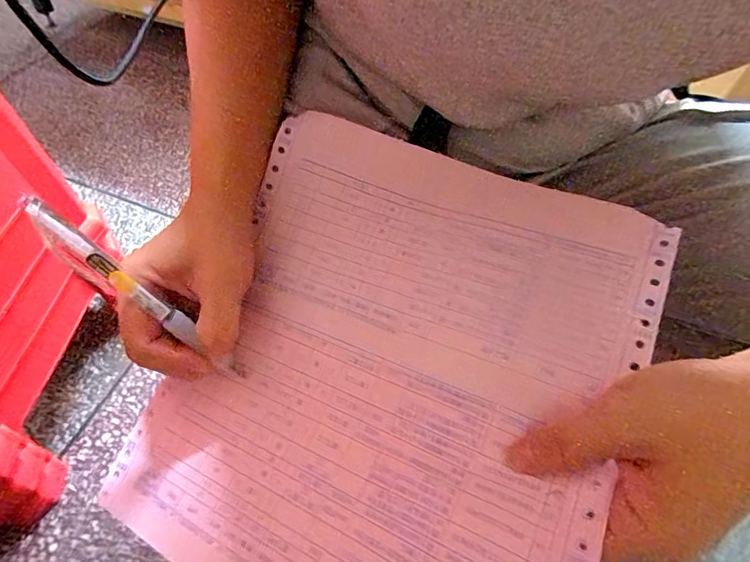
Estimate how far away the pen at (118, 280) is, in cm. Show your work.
Edge pixels: (25, 211), (198, 346)
Actual span across the line of sight: about 11.1 cm
Span in the image = sqrt((198 - 25)^2 + (346 - 211)^2) = 219 px
Focal length: about 450 px
Distance = focal length * actual span / span in the image = 450 * 11.1 / 219 = 22.8 cm
